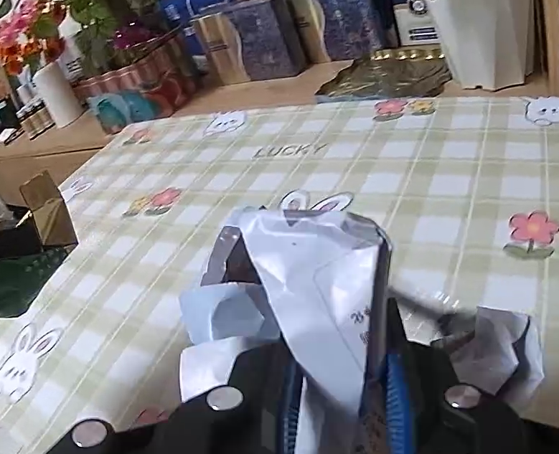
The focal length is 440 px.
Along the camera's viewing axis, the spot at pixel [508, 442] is 0.060 m out.
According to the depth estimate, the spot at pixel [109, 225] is 0.532 m from the camera.
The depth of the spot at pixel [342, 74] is 0.747 m.
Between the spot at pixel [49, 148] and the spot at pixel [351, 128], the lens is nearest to the spot at pixel [351, 128].
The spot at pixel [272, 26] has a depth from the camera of 0.789 m.
